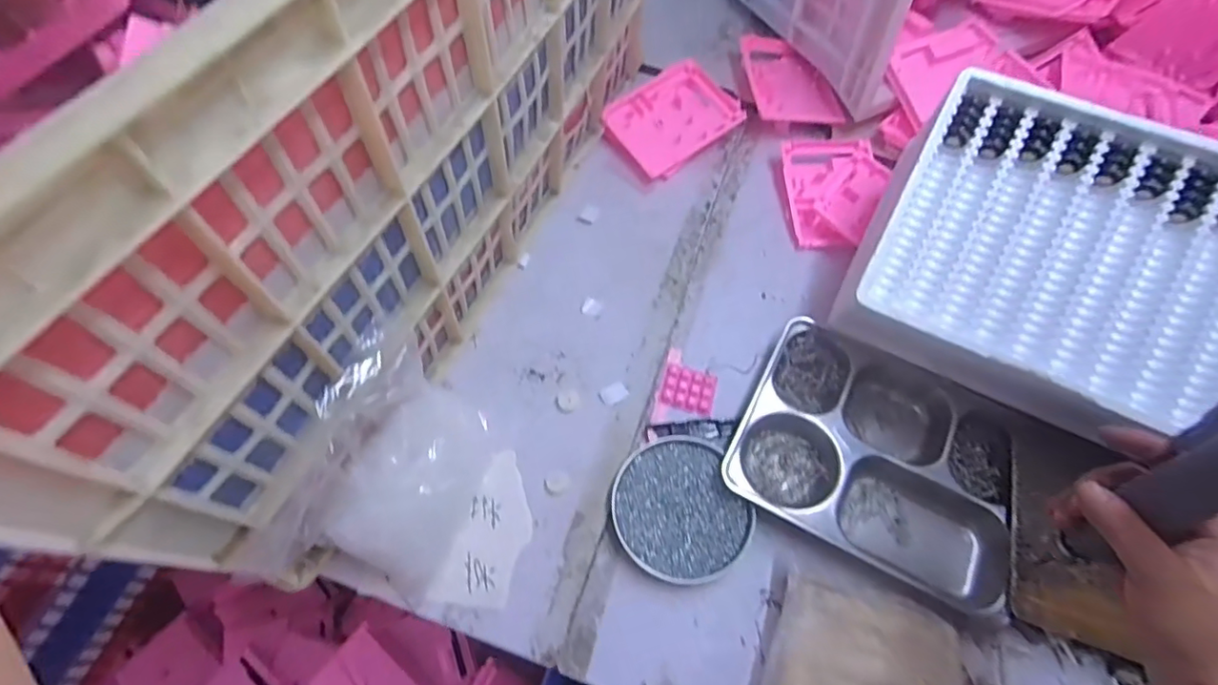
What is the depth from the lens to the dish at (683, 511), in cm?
56.0
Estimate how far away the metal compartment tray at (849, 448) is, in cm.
58.7
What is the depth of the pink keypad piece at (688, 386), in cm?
62.7
